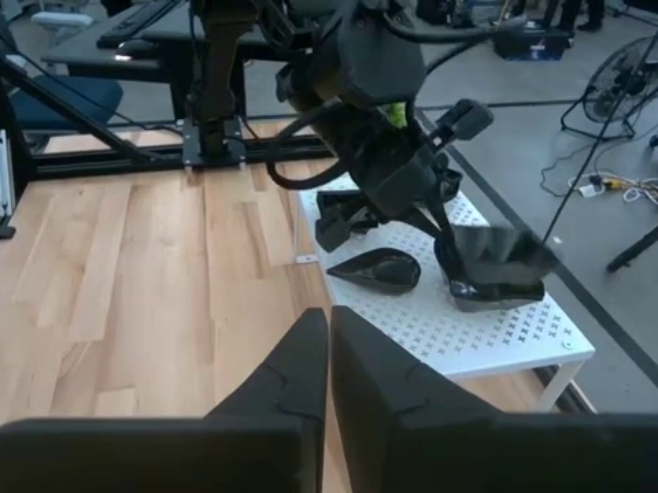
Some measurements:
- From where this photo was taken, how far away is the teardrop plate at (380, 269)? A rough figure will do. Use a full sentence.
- The camera sees the teardrop plate at (380, 269) at a depth of 45 centimeters.
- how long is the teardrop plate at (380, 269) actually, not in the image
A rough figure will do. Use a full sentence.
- Physically, the teardrop plate at (380, 269) is about 7 centimeters in length.
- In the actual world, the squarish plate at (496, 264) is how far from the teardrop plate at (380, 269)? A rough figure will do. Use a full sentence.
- The actual distance between the squarish plate at (496, 264) and the teardrop plate at (380, 269) is close to 11 centimeters.
